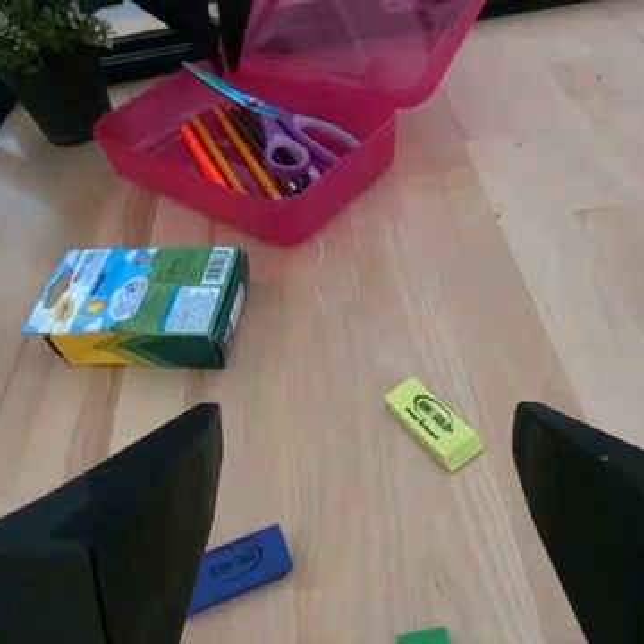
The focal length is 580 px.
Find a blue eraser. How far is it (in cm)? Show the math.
Position in the image: (245, 564)
Endpoints: (224, 546), (244, 592)
Apparent size = √((244 − 224)² + (592 − 546)²) = 50 px
Real size ≈ 2.0 cm
Depth = focal length × real size ÷ apparent size = 580 × 2.0 ÷ 50 = 23.2 cm
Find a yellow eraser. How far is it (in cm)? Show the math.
Position in the image: (440, 430)
Endpoints: (397, 386), (469, 458)
Apparent size = √((469 − 397)² + (458 − 386)²) = 102 px
Real size ≈ 4.8 cm
Depth = focal length × real size ÷ apparent size = 580 × 4.8 ÷ 102 = 27.3 cm
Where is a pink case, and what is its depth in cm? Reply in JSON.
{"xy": [346, 63], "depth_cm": 45.4}
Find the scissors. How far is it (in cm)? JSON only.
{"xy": [297, 154], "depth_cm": 41.7}
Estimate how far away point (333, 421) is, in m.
0.288
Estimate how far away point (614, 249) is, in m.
0.337
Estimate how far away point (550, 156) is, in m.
0.407
